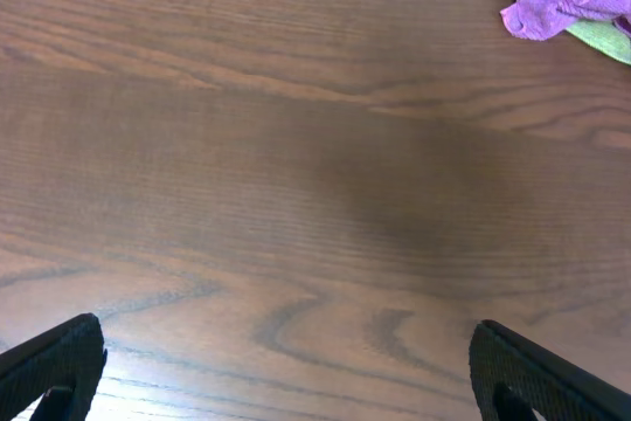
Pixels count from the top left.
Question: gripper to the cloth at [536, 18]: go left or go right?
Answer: Right

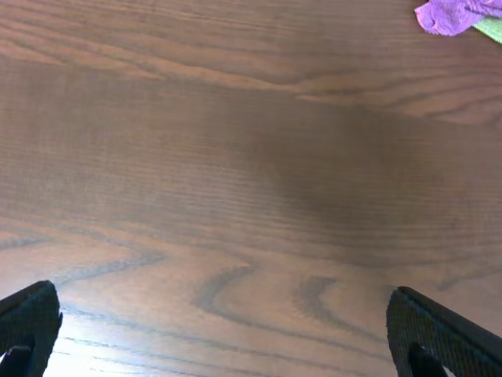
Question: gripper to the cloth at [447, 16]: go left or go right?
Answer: Right

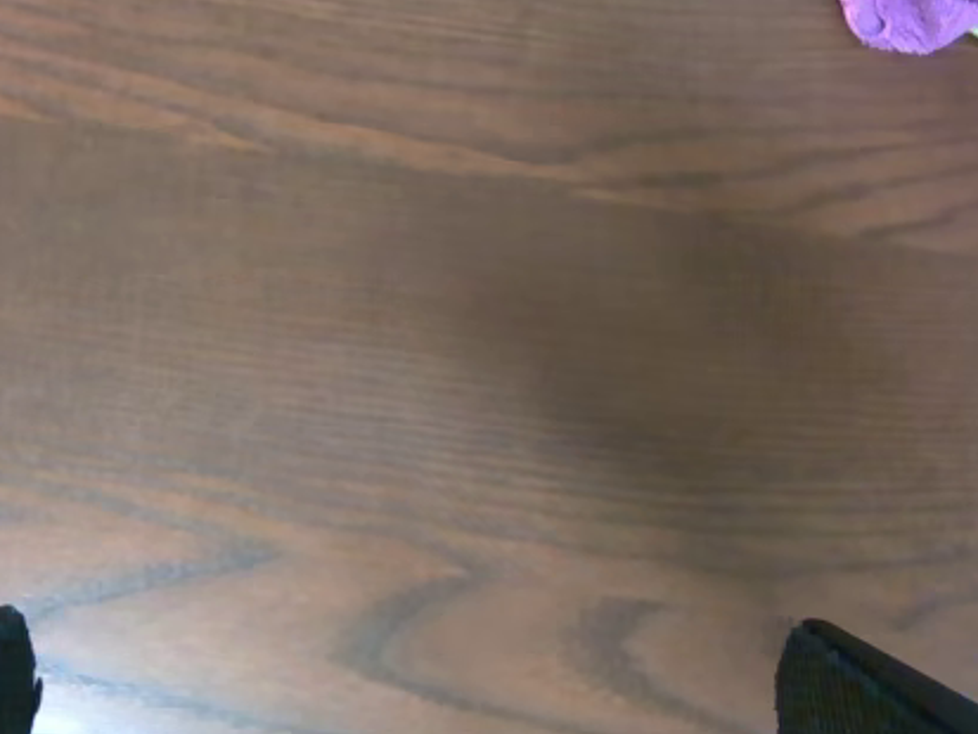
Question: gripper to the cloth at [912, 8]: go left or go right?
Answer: Right

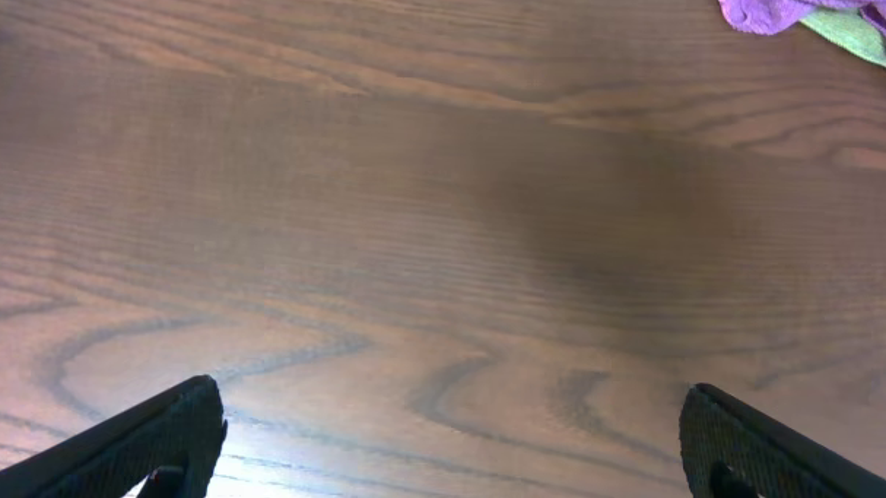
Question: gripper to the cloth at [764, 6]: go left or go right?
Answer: Right

